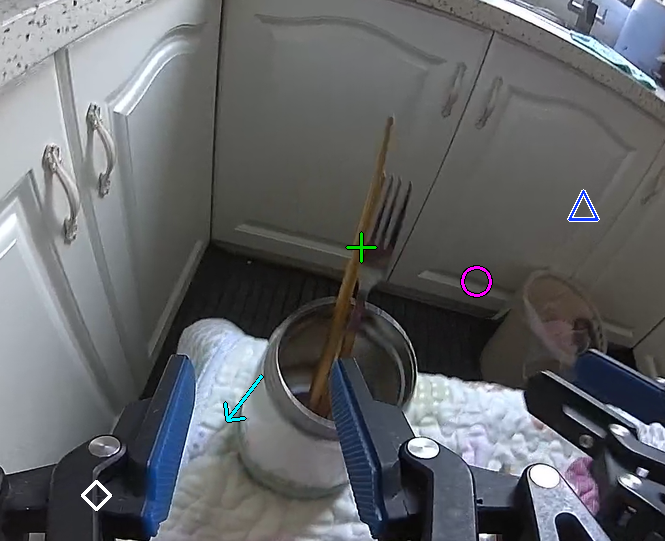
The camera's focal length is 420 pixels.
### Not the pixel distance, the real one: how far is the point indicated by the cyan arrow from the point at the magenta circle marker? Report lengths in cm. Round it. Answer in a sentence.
The segment joining the point indicated by the cyan arrow and the point at the magenta circle marker has a length of 85 centimeters.

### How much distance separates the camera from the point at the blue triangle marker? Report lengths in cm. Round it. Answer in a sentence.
From the viewpoint of this photo, the point at the blue triangle marker is 81 centimeters away.

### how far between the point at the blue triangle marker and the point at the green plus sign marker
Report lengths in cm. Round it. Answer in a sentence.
The distance of the point at the blue triangle marker from the point at the green plus sign marker is about 81 centimeters.

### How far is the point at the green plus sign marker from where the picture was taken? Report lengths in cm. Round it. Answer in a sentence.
The estimated depth of the point at the green plus sign marker from the camera is 23 centimeters.

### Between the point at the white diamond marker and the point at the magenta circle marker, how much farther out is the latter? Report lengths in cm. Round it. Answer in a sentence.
Compared with the point at the white diamond marker, the point at the magenta circle marker is farther from the lens by 97 centimeters.

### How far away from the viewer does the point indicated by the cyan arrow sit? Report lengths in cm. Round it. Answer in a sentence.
From the viewpoint of this photo, the point indicated by the cyan arrow is 30 centimeters away.

